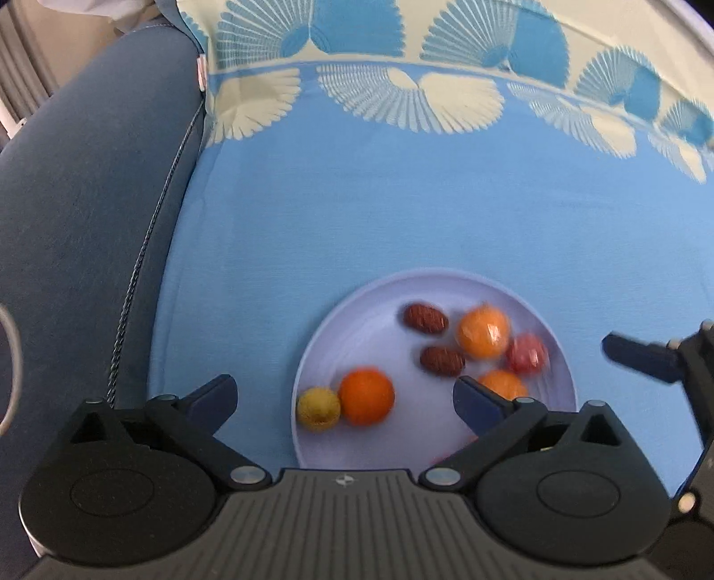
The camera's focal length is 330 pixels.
Measured across, the yellow fruit at pixel x=318, y=408 comes to 2.7 centimetres.
The pale plate sits 22.1 centimetres from the camera.
Comparing how far the blue cloth and the wrapped red fruit at pixel x=528, y=353 are from the camera, the nearer is the wrapped red fruit.
